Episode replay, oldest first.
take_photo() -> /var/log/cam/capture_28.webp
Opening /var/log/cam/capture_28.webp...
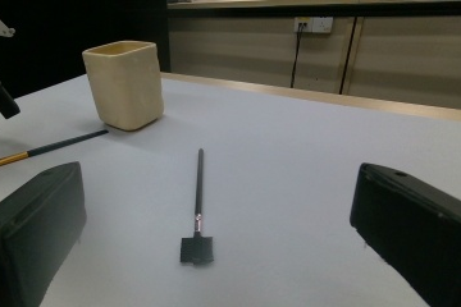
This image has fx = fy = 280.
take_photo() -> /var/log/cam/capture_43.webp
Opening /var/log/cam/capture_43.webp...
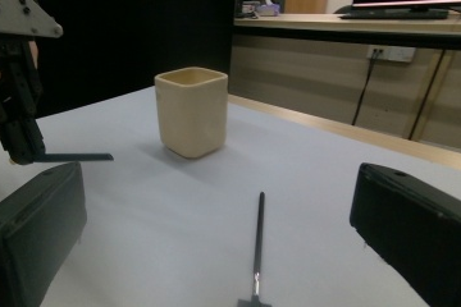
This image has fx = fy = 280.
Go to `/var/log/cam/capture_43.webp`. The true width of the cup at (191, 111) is 98 millimetres.
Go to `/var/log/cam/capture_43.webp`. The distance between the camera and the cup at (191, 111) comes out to 359 millimetres.
